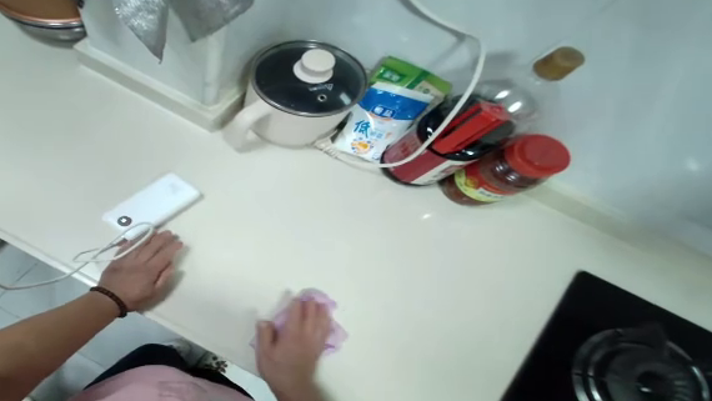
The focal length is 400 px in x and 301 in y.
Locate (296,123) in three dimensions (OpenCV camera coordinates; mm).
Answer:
(-101, -164, 684)

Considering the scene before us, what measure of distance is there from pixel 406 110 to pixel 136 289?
0.548m

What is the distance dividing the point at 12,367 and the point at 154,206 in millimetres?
354

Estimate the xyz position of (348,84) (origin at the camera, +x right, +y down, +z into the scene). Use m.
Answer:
(-0.021, -0.223, 0.663)

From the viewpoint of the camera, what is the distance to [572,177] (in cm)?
79.5

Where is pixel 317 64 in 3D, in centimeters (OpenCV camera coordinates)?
(-5.9, -23.7, 58.8)

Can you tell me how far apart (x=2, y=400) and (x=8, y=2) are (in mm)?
741

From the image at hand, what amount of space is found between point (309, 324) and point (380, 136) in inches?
16.51

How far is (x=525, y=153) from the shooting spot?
26.44 inches

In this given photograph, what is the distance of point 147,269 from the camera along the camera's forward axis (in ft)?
1.526

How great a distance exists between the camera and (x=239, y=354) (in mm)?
534

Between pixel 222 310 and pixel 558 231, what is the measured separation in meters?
0.610

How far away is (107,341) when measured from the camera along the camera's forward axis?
107.4 cm

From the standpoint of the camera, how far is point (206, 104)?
24.48 inches

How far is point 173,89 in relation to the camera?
2.012 ft

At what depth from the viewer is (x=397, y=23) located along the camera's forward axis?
63.1 cm

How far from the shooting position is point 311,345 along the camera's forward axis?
516 millimetres
